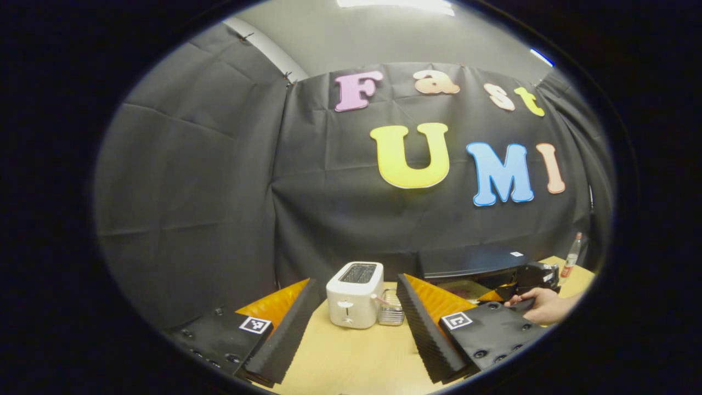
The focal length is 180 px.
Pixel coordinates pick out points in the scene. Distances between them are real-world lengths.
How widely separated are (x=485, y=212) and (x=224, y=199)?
1059 millimetres

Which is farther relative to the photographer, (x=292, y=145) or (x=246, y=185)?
(x=292, y=145)

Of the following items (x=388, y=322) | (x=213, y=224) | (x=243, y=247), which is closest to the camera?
(x=388, y=322)

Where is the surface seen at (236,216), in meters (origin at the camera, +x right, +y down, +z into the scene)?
(-0.457, 0.070, 0.589)

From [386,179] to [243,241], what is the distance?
65.7 centimetres

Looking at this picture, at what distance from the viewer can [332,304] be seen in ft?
1.281

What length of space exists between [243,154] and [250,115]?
26.3 centimetres

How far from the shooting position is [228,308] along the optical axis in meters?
0.433

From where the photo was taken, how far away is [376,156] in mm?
739

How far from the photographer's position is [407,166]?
2.268ft

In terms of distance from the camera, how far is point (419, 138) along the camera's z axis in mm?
701

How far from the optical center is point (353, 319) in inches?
14.77

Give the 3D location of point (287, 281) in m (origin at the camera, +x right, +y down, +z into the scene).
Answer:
(-0.349, 0.494, 0.821)

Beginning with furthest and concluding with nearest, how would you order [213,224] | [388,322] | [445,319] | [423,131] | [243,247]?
[423,131], [243,247], [213,224], [388,322], [445,319]

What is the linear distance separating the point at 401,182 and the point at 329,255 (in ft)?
1.637

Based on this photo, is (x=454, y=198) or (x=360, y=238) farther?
(x=360, y=238)

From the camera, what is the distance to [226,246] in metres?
0.518

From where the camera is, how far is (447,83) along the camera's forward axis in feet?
2.202

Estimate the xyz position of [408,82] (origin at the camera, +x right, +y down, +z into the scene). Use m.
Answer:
(0.325, -0.775, 0.749)

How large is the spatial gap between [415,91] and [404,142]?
401 millimetres

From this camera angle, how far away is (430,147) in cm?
67.0

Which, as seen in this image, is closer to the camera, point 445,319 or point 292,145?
point 445,319

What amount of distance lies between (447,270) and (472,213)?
1.262 feet
